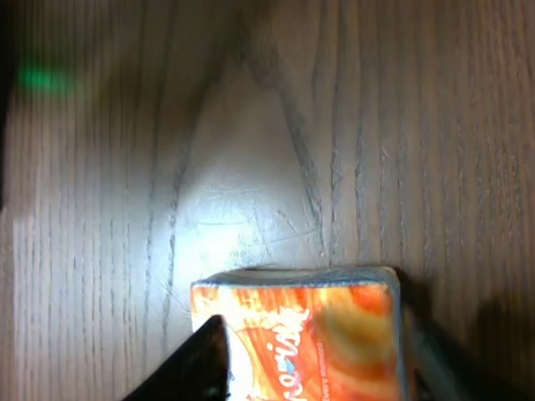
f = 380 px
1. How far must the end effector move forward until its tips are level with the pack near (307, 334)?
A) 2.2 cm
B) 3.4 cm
A
